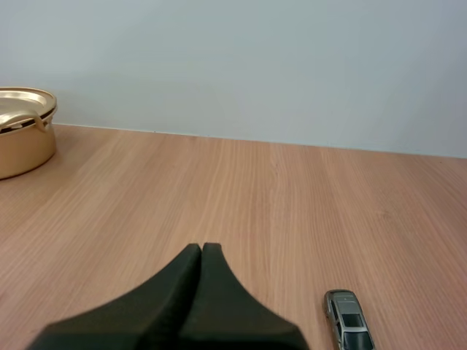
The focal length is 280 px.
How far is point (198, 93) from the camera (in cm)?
45.0
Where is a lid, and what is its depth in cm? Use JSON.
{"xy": [15, 98], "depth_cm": 39.8}
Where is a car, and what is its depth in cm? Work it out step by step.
Position in the image: (343, 309)
Endpoints: (332, 327), (363, 316)
Apparent size = sqrt((363 - 332)^2 + (327 - 316)^2) = 33 px
Actual size ≈ 2.5 cm
Distance from the camera = focal length * actual size / apparent size = 280 * 2.5 / 33 = 21.2 cm
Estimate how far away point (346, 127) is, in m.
0.460
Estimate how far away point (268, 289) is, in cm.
25.1
